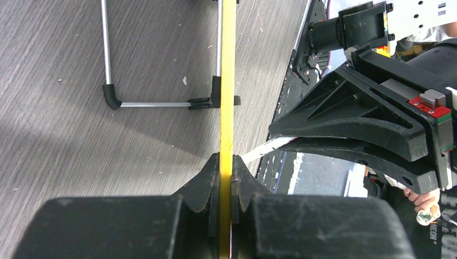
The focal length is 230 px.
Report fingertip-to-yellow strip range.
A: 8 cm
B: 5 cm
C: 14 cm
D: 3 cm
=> B
